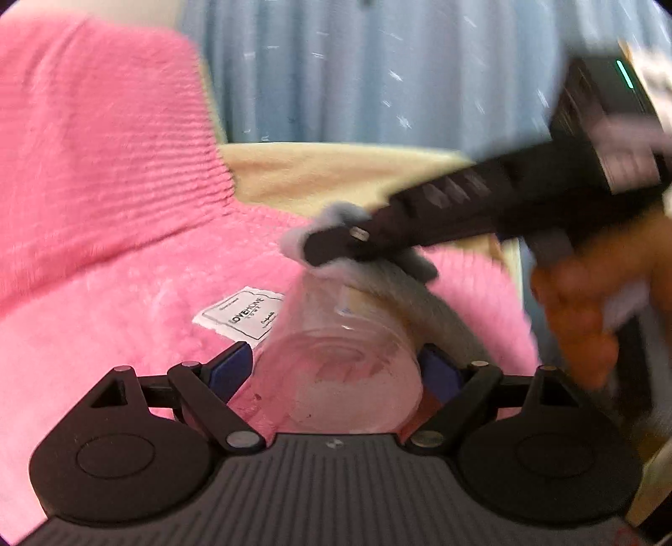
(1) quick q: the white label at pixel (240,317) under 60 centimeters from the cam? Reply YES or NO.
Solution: YES
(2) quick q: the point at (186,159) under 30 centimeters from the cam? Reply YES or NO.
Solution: NO
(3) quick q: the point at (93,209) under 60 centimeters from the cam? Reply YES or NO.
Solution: YES
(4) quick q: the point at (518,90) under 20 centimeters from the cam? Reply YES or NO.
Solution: NO
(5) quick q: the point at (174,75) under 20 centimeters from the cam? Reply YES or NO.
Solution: NO
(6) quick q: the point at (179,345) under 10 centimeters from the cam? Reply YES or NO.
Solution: NO
